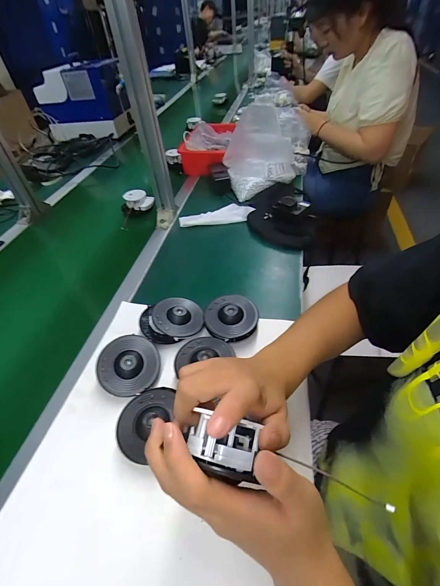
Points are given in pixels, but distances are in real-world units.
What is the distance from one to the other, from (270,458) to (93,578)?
320 mm

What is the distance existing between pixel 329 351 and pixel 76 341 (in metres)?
0.885

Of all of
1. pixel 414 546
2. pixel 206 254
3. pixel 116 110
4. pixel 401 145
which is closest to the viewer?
pixel 414 546

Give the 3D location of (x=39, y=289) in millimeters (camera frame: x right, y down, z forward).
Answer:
(-563, -10, 924)

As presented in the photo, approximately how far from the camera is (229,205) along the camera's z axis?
0.848 metres

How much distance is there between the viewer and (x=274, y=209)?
77.2 centimetres

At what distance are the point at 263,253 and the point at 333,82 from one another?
1591 millimetres

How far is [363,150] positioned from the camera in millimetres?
1031

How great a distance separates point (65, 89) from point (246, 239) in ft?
3.579

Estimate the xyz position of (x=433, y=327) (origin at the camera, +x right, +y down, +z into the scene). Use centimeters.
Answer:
(20.3, 3.3, 28.2)

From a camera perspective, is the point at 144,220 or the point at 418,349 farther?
the point at 144,220

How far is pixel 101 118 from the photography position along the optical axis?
1274 mm

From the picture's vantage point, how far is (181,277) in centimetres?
63.1

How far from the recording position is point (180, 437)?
0.195 m

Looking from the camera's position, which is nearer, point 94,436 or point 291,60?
point 94,436

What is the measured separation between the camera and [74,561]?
348mm

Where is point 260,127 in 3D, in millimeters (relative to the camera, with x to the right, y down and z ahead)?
(115, -467, 834)

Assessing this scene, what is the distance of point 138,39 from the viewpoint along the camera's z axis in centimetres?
55.8

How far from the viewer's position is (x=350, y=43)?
1.032 metres

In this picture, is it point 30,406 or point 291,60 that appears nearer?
point 30,406

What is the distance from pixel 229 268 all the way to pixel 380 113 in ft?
2.536

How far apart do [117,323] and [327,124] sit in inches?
42.73

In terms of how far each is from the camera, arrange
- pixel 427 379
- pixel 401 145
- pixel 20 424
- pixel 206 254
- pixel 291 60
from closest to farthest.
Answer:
pixel 427 379, pixel 206 254, pixel 20 424, pixel 401 145, pixel 291 60
